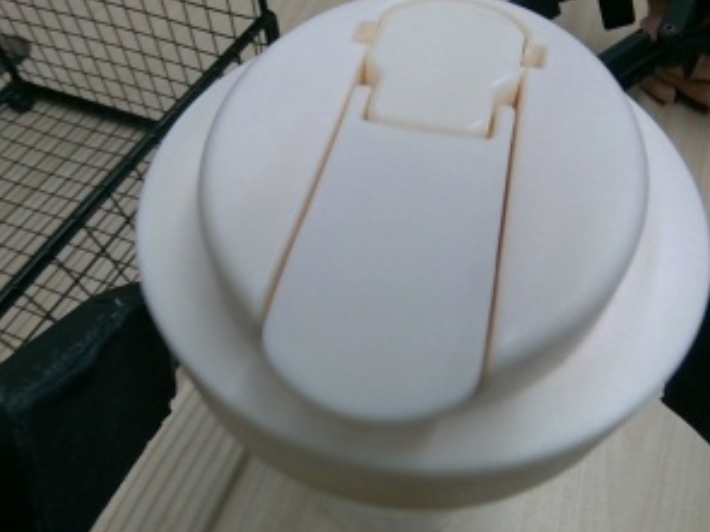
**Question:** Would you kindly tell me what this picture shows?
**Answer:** The picture shows a close view of a round white lid with a flap, with black wire mesh and pale wood-look surfaces around it.

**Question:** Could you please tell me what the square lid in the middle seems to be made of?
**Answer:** The lid is round, not square, and looks like plastic.

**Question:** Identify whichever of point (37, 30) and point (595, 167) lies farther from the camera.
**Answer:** point (37, 30)

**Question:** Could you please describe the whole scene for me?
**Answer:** A round white plastic lid with a long flap across its top fills most of the view, seen from above. Behind it on the left is a black wire-mesh structure, and there are dark objects near the edges. The surfaces beneath are pale and look like wood.

